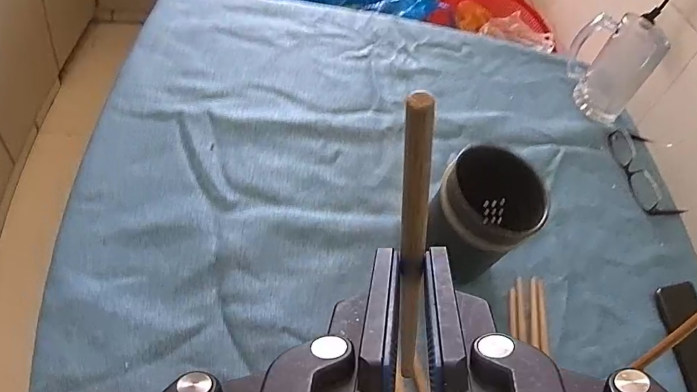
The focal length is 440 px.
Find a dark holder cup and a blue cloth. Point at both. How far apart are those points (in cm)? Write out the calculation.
Dark holder cup: at (492, 201), depth ≈ 35.1 cm
Blue cloth: at (235, 198), depth ≈ 34.5 cm
Offset in the image plane ≈ 21.4 cm
Depth offset = 35.1 − 34.5 = 0.6 cm
Total distance = √(offset in the image plane² + depth offset²) = √(21.4² + 0.6²) = 21.4 cm
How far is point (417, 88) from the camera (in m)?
0.513
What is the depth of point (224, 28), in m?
0.476
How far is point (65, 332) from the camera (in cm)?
21.9
